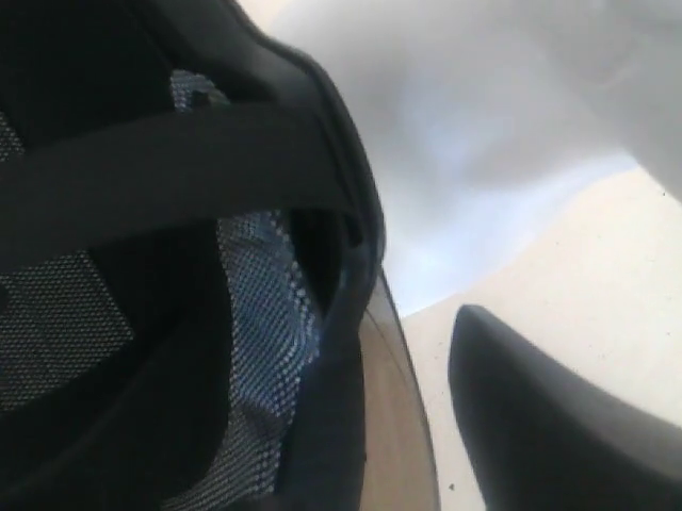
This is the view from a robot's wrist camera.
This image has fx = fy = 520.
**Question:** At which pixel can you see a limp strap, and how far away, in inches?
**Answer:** (159,170), 3.3 in

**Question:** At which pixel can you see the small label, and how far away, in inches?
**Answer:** No small label in view

